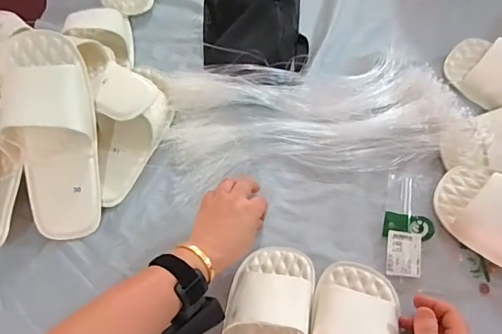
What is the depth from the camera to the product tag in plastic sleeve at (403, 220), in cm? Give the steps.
Edge pixels: (409, 173), (400, 277)
True size parallel to the image plane: about 13.6 cm
Apparent size = sqrt((409 - 400)^2 + (277 - 173)^2) = 104 px
Focal length: about 430 px
Distance = focal length * true size / apparent size = 430 * 13.6 / 104 = 56.2 cm
